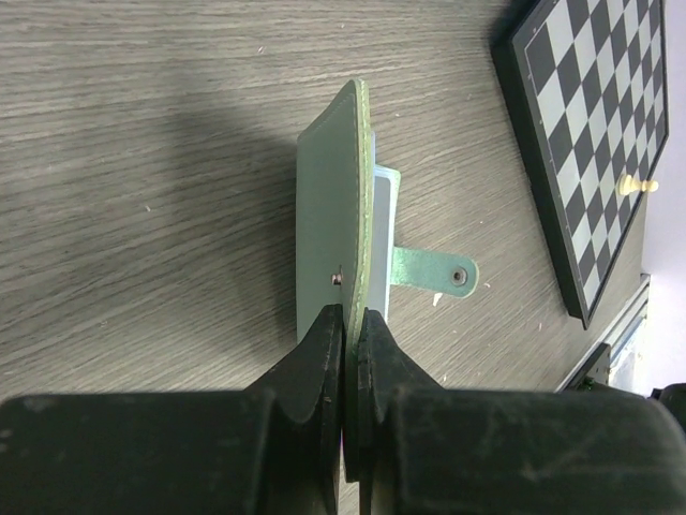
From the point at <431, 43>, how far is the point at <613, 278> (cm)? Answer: About 46.4 cm.
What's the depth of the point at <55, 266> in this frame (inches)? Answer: About 5.8 in.
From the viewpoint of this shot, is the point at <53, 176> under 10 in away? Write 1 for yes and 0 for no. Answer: 1
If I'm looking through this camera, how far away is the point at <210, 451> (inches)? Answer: About 1.2 in.
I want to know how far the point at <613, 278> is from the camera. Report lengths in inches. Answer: About 22.9 in.
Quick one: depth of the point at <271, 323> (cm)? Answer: About 20.9 cm.
